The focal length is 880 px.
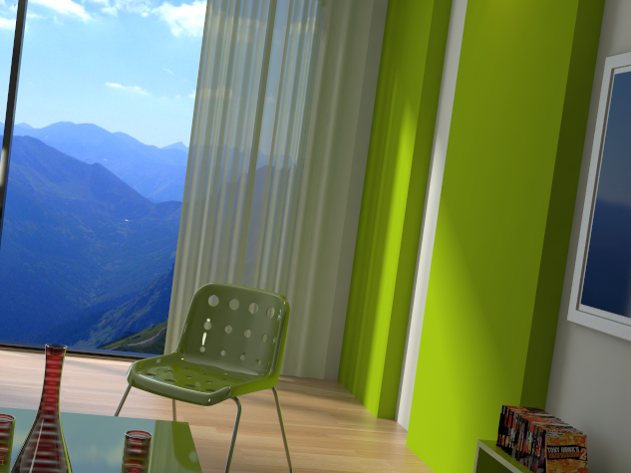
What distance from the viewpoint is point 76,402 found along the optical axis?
4320 mm

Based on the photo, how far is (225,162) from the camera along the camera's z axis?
5.38 meters

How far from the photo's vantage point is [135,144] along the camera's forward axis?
37.4 ft

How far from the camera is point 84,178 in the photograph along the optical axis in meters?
11.3

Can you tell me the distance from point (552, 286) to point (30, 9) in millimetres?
9369

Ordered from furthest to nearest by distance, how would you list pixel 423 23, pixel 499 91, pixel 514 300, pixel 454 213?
pixel 423 23 > pixel 454 213 > pixel 499 91 > pixel 514 300

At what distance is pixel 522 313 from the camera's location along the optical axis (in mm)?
3375

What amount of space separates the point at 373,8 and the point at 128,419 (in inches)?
140

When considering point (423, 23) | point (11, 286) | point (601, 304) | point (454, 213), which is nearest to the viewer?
point (601, 304)

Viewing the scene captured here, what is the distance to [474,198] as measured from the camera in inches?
155

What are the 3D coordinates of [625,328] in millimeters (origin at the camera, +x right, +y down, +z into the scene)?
(973, 289, 2844)

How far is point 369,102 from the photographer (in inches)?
223

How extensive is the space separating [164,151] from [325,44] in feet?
20.9

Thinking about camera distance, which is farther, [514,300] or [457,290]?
[457,290]

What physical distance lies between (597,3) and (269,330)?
5.67ft

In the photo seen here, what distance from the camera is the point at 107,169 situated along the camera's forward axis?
37.3 feet

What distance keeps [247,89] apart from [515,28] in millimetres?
2069

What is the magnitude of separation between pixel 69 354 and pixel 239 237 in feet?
4.17

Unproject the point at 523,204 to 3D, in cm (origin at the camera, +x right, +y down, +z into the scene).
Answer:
(80, -12, 347)

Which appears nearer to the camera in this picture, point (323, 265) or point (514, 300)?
point (514, 300)

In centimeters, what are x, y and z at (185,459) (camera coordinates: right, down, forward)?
(-38, 66, 259)

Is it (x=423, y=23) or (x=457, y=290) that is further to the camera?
(x=423, y=23)

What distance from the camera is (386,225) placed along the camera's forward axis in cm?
514
